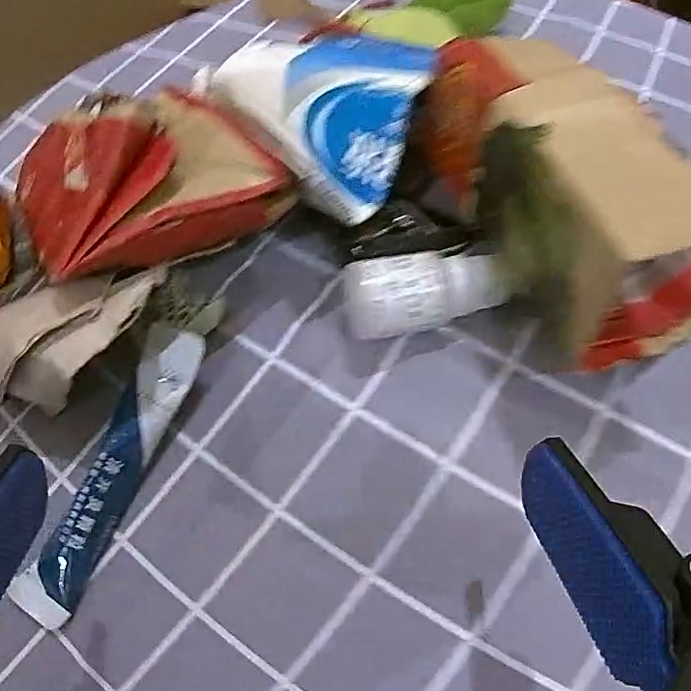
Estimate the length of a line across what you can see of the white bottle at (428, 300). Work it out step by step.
True size ≈ 2.2 cm
Edges: (421, 253), (433, 328)
Size in the image = √((433 − 421)² + (328 − 253)²) = 76 px
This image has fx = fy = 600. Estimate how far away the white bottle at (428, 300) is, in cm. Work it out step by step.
Distance from the camera = focal length × true size ÷ size in the image = 600 × 2.2 ÷ 76 = 17.4 cm
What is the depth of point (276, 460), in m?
0.17
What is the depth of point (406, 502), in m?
0.16
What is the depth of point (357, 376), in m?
0.18
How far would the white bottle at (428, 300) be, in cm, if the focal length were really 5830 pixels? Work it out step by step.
Distance from the camera = focal length × true size ÷ size in the image = 5830 × 2.2 ÷ 76 = 168.8 cm
